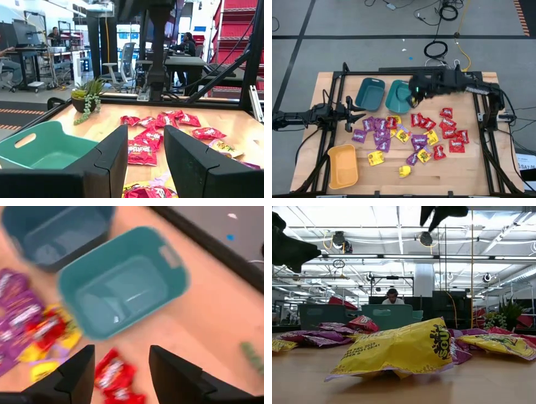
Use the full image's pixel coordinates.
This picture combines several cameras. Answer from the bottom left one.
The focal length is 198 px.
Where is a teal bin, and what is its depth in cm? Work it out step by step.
Location: (121, 285)
Opposite edges: (101, 244), (144, 317)
Size in the image = √((144 − 101)² + (317 − 244)²) = 85 px
Actual size ≈ 15.8 cm
Distance from the camera = focal length × actual size / size in the image = 198 × 15.8 / 85 = 36.8 cm
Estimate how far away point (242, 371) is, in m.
0.364
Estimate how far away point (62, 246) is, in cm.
43.4
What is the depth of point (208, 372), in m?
0.369
